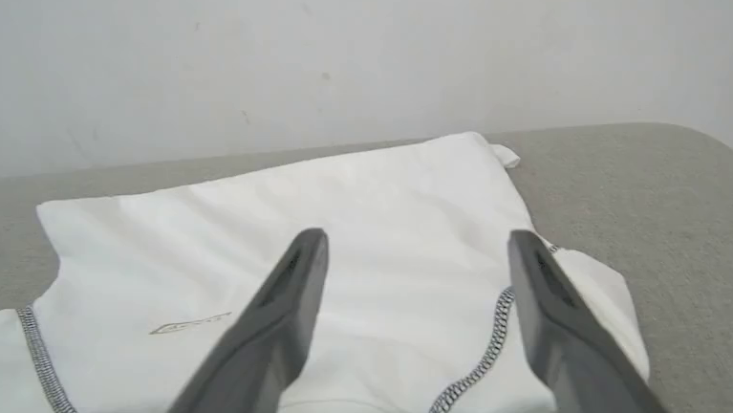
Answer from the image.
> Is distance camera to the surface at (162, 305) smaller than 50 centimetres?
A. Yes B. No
A
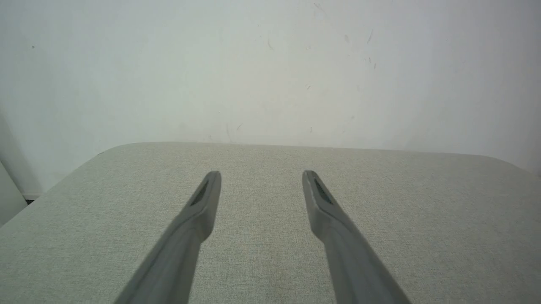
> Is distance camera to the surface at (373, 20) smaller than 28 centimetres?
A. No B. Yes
A
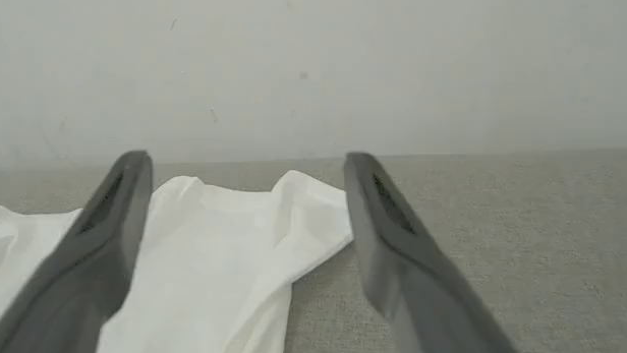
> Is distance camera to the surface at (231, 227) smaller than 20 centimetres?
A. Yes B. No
B
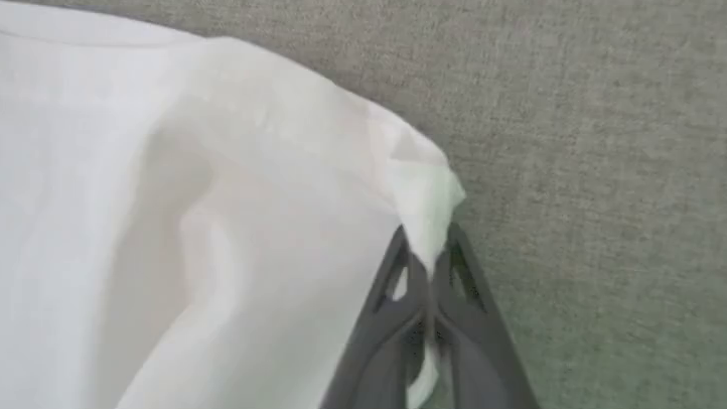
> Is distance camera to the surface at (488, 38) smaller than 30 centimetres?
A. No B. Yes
B
